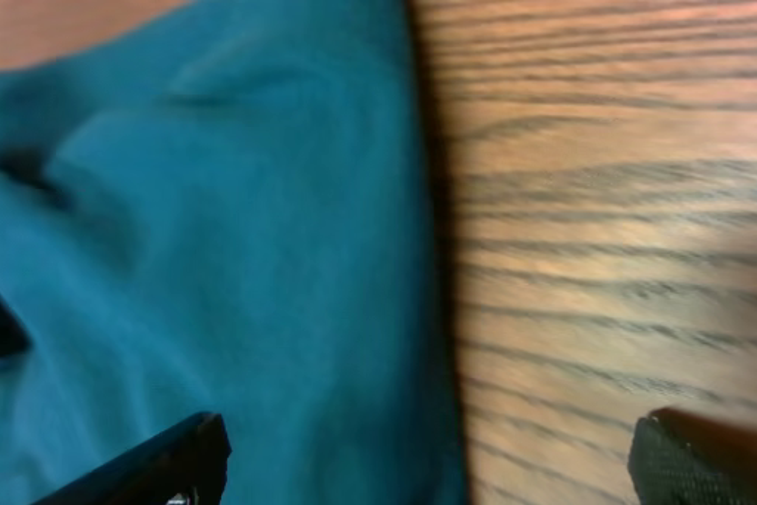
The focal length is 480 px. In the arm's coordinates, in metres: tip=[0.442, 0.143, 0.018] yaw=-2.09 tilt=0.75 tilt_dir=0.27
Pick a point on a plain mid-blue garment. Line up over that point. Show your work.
Plain mid-blue garment: pixel (195, 228)
Spot straight below the gripper: (494, 411)
Offset right in the image: about -0.097 m
Offset up in the image: about 0.051 m
Image right, in the arm's axes = (cos(yaw), sin(yaw)) = (cos(-2.09), sin(-2.09)) = (-0.496, -0.868)
Image up, in the arm's axes = (-sin(yaw), cos(yaw)) = (0.868, -0.496)
Move = offset right * image right + offset up * image up = -0.097 * (-0.496, -0.868) + 0.051 * (0.868, -0.496) = (0.092, 0.059) m
Goal = tip + move = (0.442, 0.143) + (0.092, 0.059) = (0.534, 0.202) m
Length of the move = sqrt(0.092^2 + 0.059^2) = 0.109 m
Lined up already (within 0.02 m)? 0.109 >= 0.02, so no
